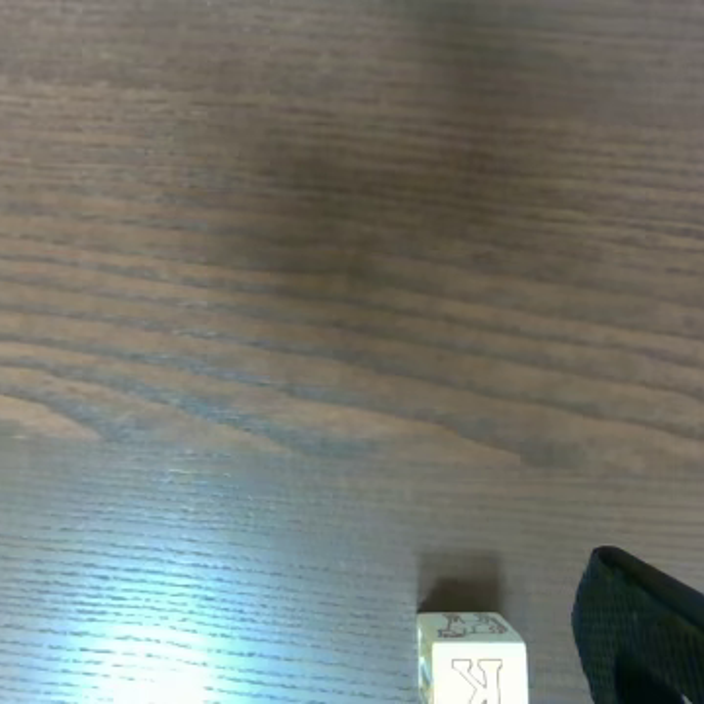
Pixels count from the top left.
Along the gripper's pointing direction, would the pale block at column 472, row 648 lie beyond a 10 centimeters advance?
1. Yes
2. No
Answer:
2
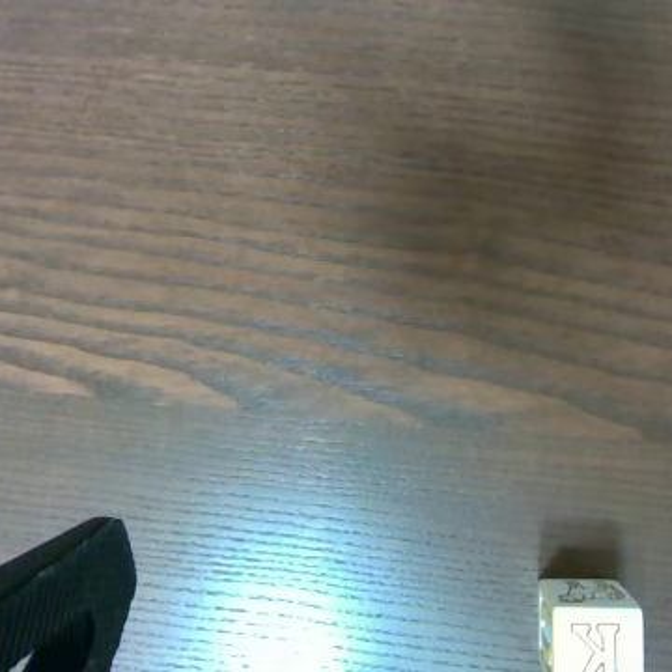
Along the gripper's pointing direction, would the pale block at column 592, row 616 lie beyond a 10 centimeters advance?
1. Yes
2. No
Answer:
2
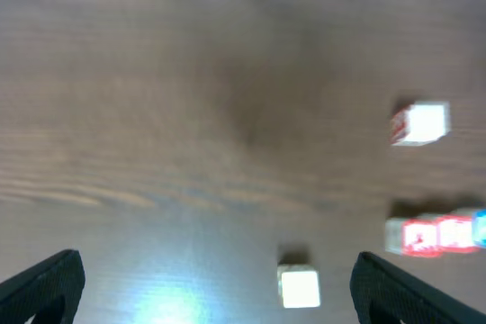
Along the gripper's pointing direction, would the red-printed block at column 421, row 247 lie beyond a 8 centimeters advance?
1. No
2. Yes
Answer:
2
